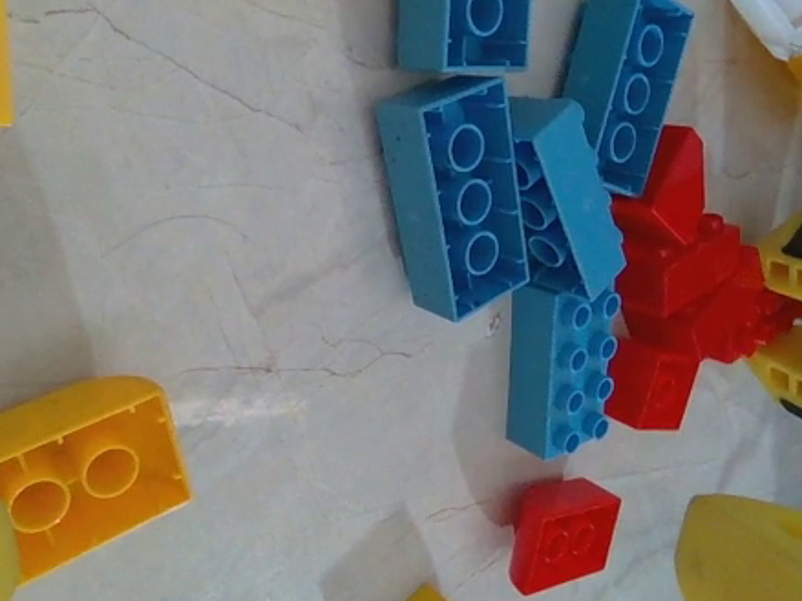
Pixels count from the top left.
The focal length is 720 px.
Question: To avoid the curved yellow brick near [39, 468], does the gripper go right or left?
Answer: Right

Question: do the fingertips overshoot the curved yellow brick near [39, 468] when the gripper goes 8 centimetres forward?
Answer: Yes

